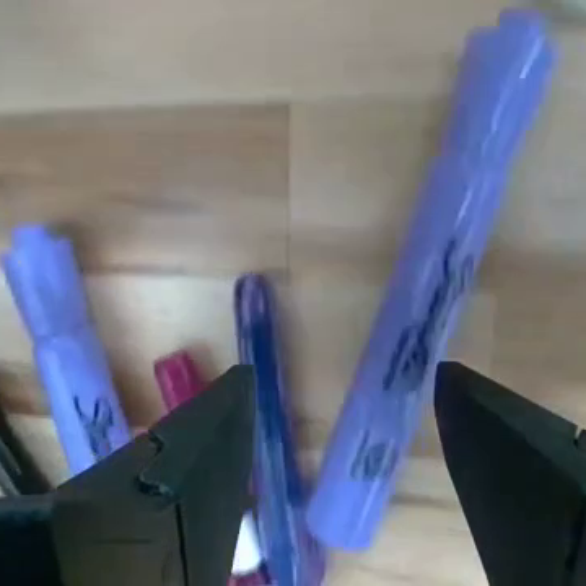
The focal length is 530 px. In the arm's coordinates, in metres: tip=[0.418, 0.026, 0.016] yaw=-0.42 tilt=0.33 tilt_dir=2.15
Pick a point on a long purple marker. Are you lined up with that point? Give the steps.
Long purple marker: at (422, 293)
Going straight down, the gripper lands at: (360, 369)
Gap right in the image ~ 0.013 m
Gap up in the image ~ 0.018 m
Image right, in the arm's axes = (cos(yaw), sin(yaw)) = (cos(-0.42), sin(-0.42)) = (0.913, -0.408)
Image up, in the arm's axes = (-sin(yaw), cos(yaw)) = (0.408, 0.913)
Move = gap right * image right + gap up * image up = 0.013 * (0.913, -0.408) + 0.018 * (0.408, 0.913) = (0.019, 0.011) m
Goal = tip + move = (0.418, 0.026) + (0.019, 0.011) = (0.437, 0.037) m
Distance to move = sqrt(0.019**2 + 0.011**2) = 0.022 m
Lined up (within 0.02 m)? 0.022 >= 0.02, so no
